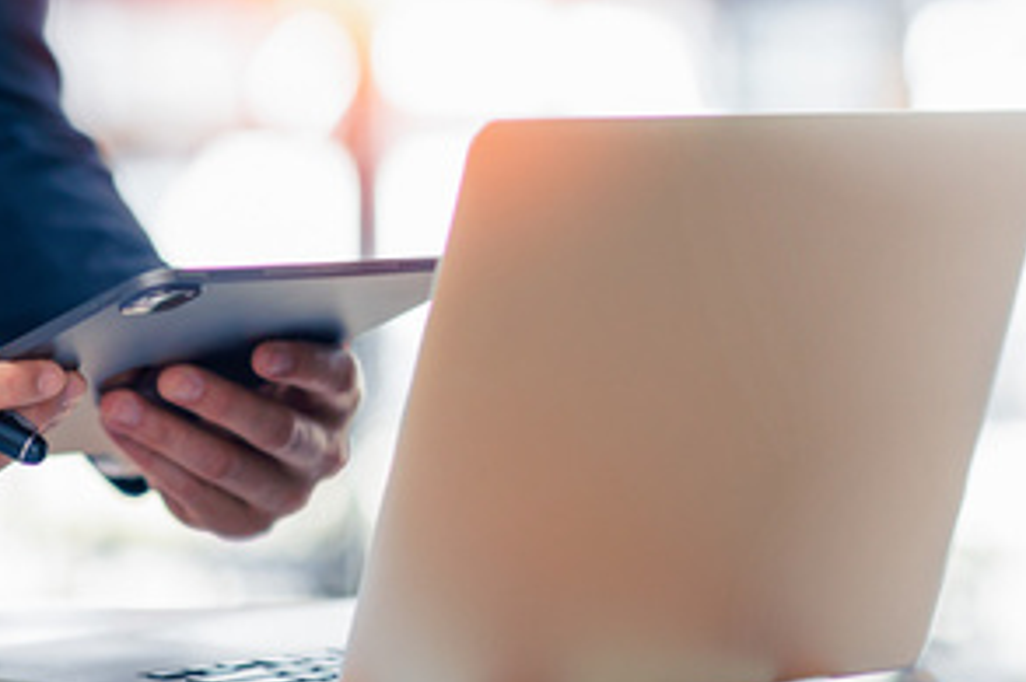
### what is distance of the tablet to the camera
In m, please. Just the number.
1.26

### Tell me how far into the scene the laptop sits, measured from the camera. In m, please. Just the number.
1.23

